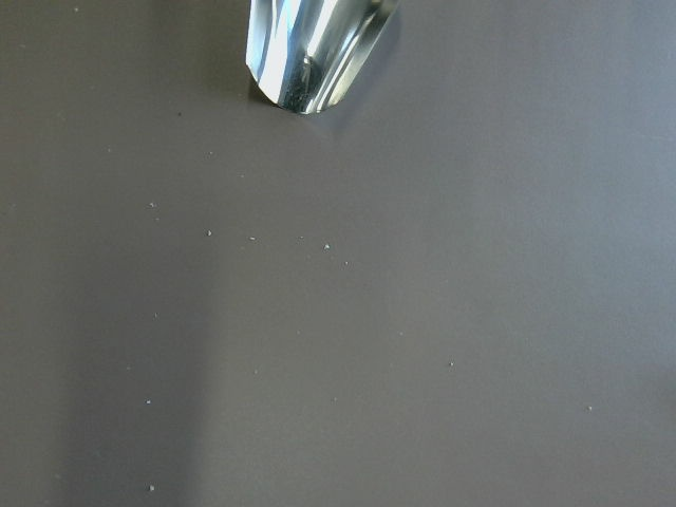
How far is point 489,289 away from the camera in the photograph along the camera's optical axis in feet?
1.169

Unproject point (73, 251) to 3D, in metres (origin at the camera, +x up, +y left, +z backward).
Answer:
(0.000, 0.180, -0.330)

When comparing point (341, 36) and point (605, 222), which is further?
point (605, 222)

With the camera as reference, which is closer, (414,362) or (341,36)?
(341,36)

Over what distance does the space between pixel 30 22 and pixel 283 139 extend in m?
0.187

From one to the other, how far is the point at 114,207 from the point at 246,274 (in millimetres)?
100

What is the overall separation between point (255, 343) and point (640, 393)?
0.289 m

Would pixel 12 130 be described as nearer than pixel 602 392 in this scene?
Yes

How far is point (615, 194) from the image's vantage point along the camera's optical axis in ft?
1.199

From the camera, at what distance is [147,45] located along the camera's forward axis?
0.336 m

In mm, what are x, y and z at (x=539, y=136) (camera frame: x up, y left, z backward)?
(85, -148, -361)

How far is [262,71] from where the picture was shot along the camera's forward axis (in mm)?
324

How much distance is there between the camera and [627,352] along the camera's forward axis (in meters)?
0.365

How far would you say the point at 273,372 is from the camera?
1.120 ft

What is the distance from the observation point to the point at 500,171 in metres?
0.358

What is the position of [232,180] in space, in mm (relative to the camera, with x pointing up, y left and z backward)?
(50, 74, -340)

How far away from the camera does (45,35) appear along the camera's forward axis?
1.081ft

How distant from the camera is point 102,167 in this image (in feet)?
1.089

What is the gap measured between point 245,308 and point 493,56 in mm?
256

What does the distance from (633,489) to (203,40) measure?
1.488ft

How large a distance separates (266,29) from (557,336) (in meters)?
0.297
